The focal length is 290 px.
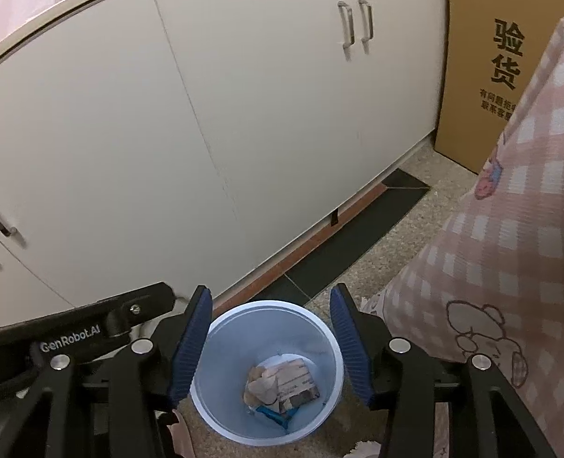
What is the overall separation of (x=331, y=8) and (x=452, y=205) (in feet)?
2.408

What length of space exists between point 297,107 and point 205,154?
20.3 centimetres

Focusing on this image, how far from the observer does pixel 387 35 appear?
0.554 m

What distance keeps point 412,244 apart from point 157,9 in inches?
32.90

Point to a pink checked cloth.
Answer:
(551, 234)

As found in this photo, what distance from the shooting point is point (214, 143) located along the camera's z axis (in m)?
0.461

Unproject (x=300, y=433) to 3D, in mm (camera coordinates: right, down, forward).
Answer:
(29, 291, 336)

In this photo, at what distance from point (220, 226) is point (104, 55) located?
39.3cm

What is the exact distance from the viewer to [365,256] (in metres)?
0.811

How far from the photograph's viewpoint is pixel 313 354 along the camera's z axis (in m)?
0.547

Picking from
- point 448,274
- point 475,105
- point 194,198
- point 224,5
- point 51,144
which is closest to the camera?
point 448,274

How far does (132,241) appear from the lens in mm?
459

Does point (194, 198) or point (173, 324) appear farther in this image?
point (194, 198)

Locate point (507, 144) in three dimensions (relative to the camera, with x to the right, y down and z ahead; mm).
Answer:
(114, -41, 108)

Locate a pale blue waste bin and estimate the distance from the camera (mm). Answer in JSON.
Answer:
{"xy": [223, 412], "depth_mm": 444}

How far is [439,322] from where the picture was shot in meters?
0.167

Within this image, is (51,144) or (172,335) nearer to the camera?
(172,335)

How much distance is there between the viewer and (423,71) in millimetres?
729

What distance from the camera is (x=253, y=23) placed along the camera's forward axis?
36.9cm
